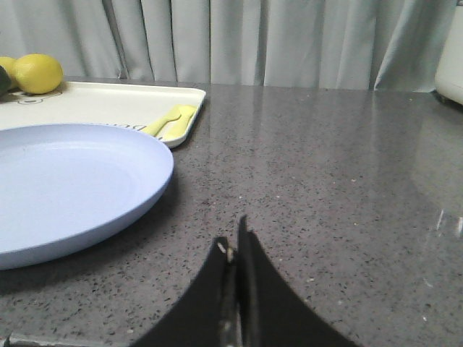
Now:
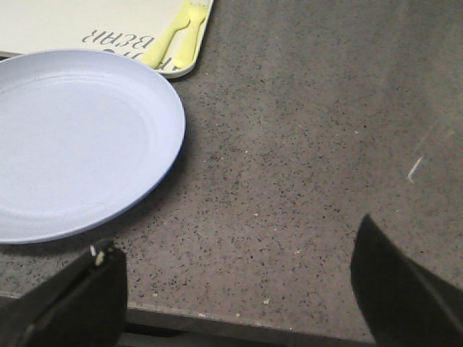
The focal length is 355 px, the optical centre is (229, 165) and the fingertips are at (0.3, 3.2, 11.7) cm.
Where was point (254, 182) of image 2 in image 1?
[251, 220]
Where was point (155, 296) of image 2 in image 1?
[130, 333]
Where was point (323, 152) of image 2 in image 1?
[322, 196]
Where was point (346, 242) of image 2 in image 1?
[367, 269]
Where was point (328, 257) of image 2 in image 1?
[350, 284]
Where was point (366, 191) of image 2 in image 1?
[377, 224]
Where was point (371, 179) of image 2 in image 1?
[380, 214]
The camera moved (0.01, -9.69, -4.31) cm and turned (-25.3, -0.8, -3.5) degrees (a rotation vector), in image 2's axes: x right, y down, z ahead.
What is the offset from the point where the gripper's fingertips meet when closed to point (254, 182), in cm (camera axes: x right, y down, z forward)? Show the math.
Same point in image 1: (251, 220)
Lens distortion: small
Corrected for the turn = (251, 220) rotated by (25.3, 0.8, 3.5) degrees = (258, 61)
Parallax in y = 61 - 182 = -121 px
Pixels from centre = 61 - 165 = -104 px
Depth = (focal length · move down - pixels from centre · move ahead) / parallax = (355 · (-9.69) - (-104) · (-4.31)) / (-121) = (-3439.95 - 448.24) / (-121) = -3888.19 / (-121) = 32.1 cm
Right of the camera = (x - centre x) · depth / focal length = (254 - 229) · 32.1 / 355 = 2.3 cm
Down from the camera = (y - centre y) · depth / focal length = (182 - 165) · 32.1 / 355 = 1.5 cm
From the fingertips = (right, down, depth) - fingertips = (2.3, 1.5, 32.1) - (0.3, 3.2, 11.7) = (2.0, -1.7, 20.4) cm
Between the fingers? no
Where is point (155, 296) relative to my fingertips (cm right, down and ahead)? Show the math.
Same point in image 1: (130, 333)
Lens distortion: small
Corrected for the turn = (130, 333) rotated by (25.3, 0.8, 3.5) degrees = (140, 160)
Parallax in y = 160 - 296 = -136 px
Pixels from centre = 160 - 165 = -5 px
Depth = (focal length · move down - pixels from centre · move ahead) / parallax = (355 · (-9.69) - (-5) · (-4.31)) / (-136) = (-3439.95 - 21.55) / (-136) = -3461.5 / (-136) = 25.5 cm
Right of the camera = (x - centre x) · depth / focal length = (155 - 229) · 25.5 / 355 = -5.3 cm
Down from the camera = (y - centre y) · depth / focal length = (296 - 165) · 25.5 / 355 = 9.4 cm
From the fingertips = (right, down, depth) - fingertips = (-5.3, 9.4, 25.5) - (0.3, 3.2, 11.7) = (-5.6, 6.2, 13.8) cm
Between the fingers? no
